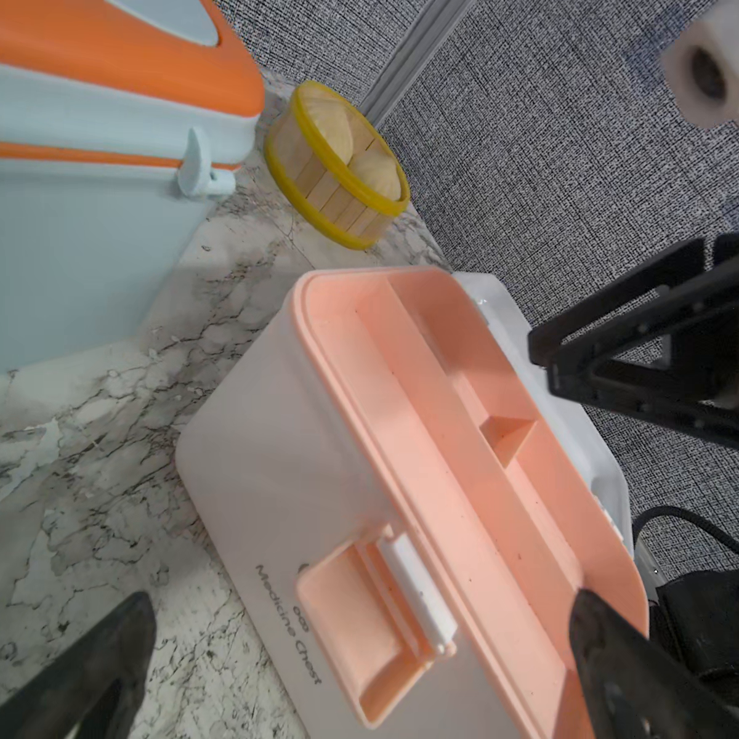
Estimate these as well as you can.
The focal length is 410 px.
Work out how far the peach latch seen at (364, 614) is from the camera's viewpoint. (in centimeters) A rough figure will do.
12 centimetres
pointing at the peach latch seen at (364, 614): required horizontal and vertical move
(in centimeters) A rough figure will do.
Right: 0 centimetres and down: 2 centimetres
